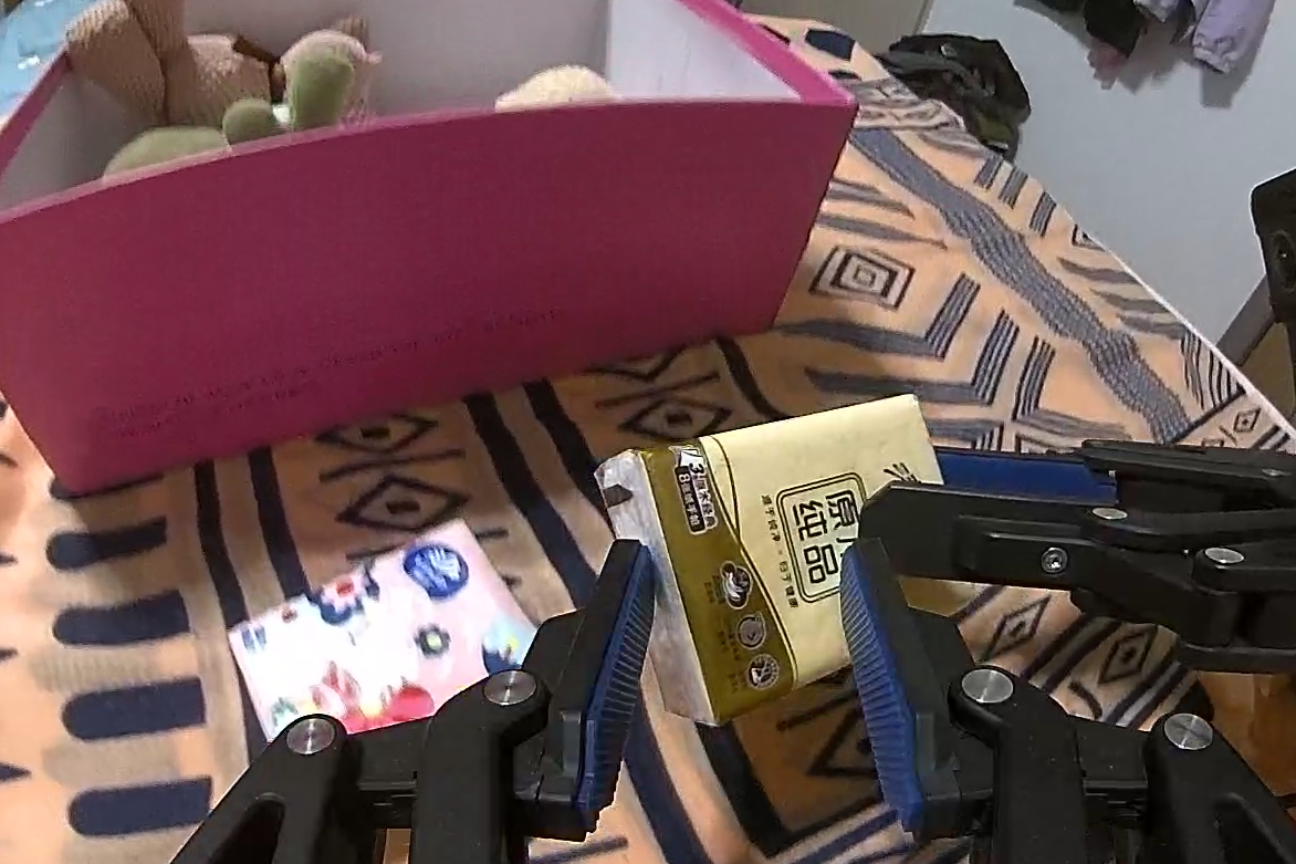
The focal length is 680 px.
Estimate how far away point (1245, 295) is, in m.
1.17
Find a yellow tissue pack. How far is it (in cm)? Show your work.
Pixel: (748, 517)
Opposite edges: (754, 426), (828, 673)
Span in the image = √((828 − 754)² + (673 − 426)²) = 258 px
True span ≈ 4.8 cm
Distance = focal length × true span ÷ span in the image = 680 × 4.8 ÷ 258 = 12.7 cm
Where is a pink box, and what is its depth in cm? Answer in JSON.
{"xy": [447, 248], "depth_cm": 17.3}
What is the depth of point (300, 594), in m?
0.16
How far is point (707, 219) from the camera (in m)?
0.22
